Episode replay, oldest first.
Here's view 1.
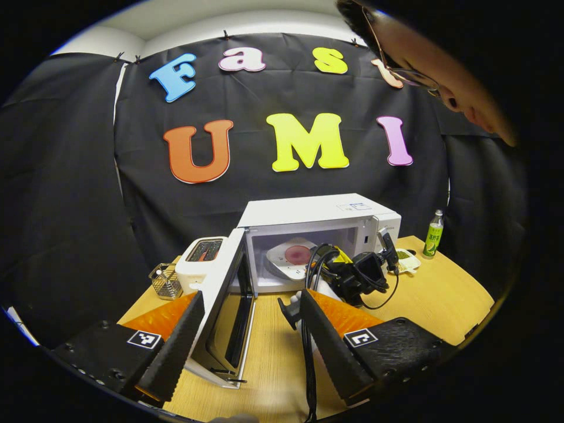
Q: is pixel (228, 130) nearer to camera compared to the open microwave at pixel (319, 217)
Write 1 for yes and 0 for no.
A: 0
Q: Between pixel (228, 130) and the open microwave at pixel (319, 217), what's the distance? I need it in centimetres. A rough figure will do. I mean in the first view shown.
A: 55 cm.
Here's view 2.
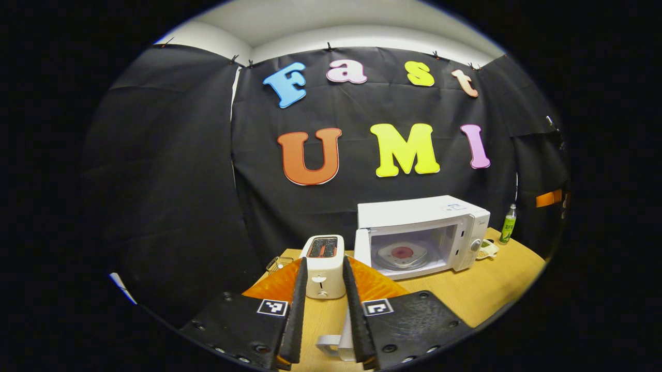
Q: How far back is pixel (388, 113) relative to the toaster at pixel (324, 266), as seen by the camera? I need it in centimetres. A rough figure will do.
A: 35 cm.
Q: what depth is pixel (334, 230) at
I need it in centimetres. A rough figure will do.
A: 74 cm.
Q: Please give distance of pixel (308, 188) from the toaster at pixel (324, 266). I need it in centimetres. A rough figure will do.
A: 46 cm.
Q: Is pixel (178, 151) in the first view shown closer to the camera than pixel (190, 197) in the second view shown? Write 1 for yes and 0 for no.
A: 0
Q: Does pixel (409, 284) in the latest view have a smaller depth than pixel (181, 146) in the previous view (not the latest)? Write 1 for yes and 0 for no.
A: 1
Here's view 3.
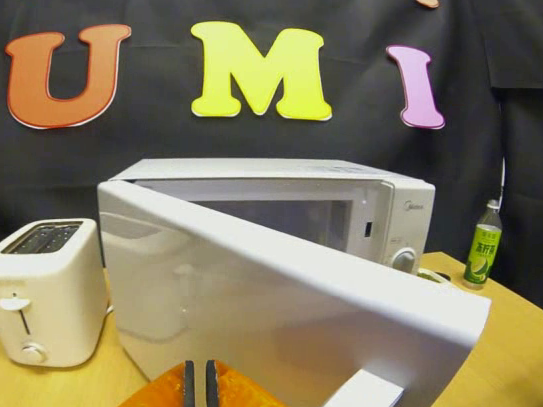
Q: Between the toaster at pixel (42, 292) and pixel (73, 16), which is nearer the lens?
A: The toaster at pixel (42, 292).
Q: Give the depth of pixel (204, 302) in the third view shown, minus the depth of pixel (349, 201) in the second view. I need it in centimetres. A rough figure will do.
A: -56 cm.
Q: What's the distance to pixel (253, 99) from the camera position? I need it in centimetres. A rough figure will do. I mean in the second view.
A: 71 cm.
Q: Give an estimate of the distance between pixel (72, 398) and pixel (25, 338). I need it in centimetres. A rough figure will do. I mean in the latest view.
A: 9 cm.
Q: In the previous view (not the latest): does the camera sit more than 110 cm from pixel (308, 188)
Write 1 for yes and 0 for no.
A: 0
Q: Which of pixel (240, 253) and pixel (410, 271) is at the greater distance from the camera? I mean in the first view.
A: Pixel (410, 271).
